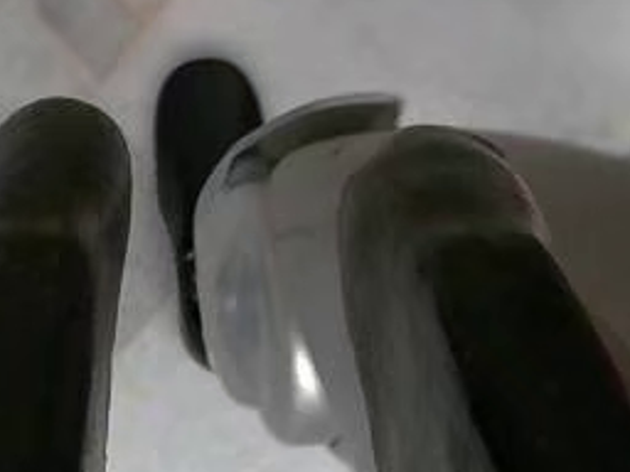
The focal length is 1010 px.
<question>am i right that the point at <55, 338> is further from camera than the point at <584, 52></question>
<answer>No.</answer>
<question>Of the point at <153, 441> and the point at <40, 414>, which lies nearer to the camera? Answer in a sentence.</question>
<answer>Looking at the point at <153, 441> and the point at <40, 414>, what sits nearer the lens is the point at <40, 414>.</answer>
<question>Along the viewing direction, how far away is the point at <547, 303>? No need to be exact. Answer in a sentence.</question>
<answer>The z-distance from the camera to the point at <547, 303> is 74 mm.</answer>
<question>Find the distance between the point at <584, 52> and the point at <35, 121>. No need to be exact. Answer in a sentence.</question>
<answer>The 3D distance between the point at <584, 52> and the point at <35, 121> comes to 598 mm.</answer>
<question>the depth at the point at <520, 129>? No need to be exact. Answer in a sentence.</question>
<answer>The distance from the camera to the point at <520, 129> is 656 mm.</answer>
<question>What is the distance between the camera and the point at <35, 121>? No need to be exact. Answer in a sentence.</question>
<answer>The point at <35, 121> appears at a camera distance of 98 mm.</answer>
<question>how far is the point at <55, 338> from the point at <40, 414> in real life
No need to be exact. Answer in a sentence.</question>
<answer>The distance of the point at <40, 414> from the point at <55, 338> is about 6 mm.</answer>
